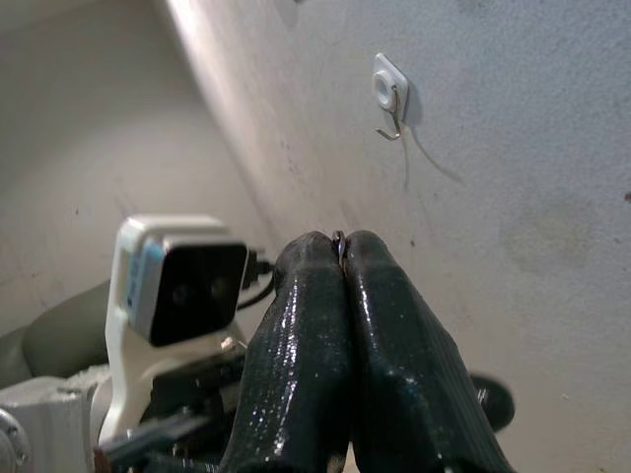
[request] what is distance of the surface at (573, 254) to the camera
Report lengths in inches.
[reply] It's 8.8 inches away.
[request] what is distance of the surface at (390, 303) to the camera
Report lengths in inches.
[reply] It's 2.6 inches away.
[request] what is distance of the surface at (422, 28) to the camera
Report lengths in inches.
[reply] It's 10.5 inches away.
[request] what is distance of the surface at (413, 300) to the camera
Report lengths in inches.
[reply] It's 2.6 inches away.
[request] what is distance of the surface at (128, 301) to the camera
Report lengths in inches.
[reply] It's 5.9 inches away.
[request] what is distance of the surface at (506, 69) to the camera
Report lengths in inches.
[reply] It's 8.3 inches away.
